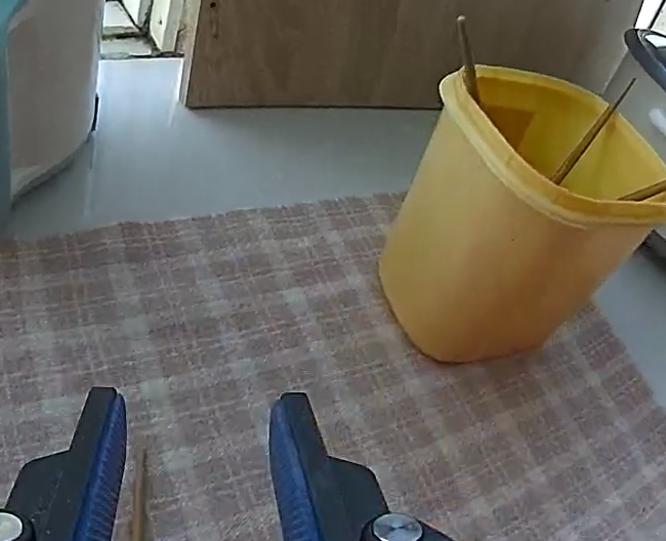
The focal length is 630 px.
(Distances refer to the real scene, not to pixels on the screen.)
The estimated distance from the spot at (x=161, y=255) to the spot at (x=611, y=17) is 0.593 meters.
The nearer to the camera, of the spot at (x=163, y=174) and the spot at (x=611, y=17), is the spot at (x=163, y=174).
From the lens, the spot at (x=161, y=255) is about 0.352 meters away.
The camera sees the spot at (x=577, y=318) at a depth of 0.448 meters.
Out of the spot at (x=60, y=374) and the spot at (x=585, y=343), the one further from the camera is the spot at (x=585, y=343).
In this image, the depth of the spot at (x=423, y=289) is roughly 0.356 meters.
